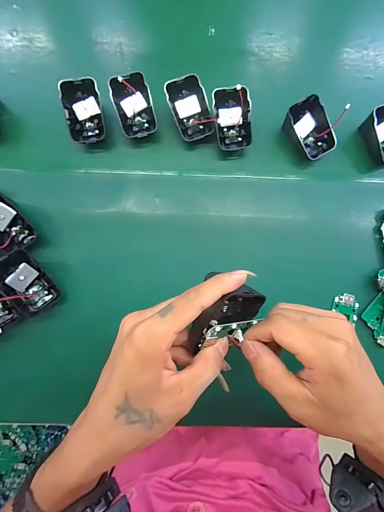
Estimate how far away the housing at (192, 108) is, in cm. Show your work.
Edge pixels: (179, 77), (200, 139)
True size: about 8.0 cm
Size in pixels = sqrt((200 - 179)^2 + (139 - 77)^2) = 65 px
Focal length: about 260 px
Distance = focal length * true size / size in pixels = 260 * 8.0 / 65 = 32.0 cm
